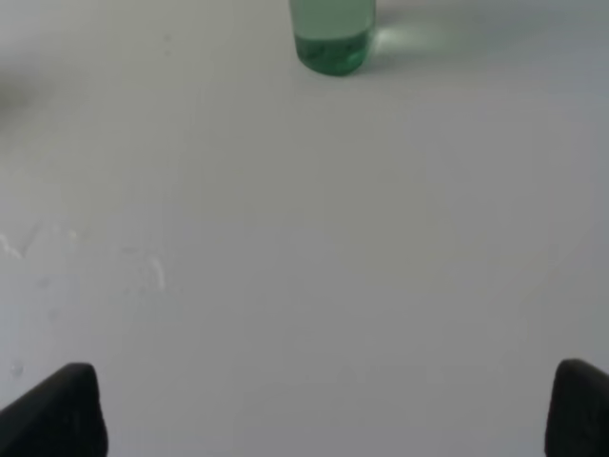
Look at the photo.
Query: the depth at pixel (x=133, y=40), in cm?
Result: The depth is 50.3 cm.
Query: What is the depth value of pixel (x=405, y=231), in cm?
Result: I'd say 40.4 cm.
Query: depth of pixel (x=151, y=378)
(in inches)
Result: 14.6 in from the camera.
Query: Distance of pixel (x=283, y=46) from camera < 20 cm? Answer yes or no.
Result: no
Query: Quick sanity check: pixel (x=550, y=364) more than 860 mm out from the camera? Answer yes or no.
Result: no
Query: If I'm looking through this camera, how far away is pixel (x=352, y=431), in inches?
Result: The depth is 13.7 in.
